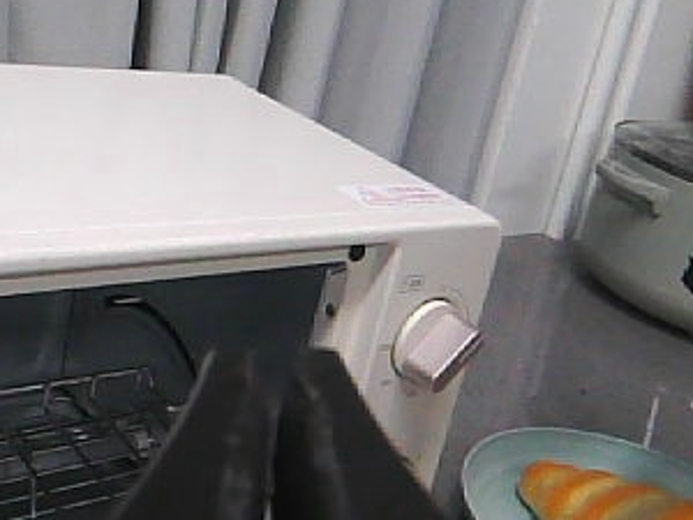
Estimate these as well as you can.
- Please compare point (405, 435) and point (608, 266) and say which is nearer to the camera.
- point (405, 435)
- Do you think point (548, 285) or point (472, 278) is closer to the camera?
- point (472, 278)
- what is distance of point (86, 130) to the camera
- 45.8 centimetres
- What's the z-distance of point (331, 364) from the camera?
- 10.8 centimetres
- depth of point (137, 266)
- 35.8 centimetres
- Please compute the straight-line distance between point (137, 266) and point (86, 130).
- 12.1 centimetres
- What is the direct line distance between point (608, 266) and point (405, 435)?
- 54.0 centimetres
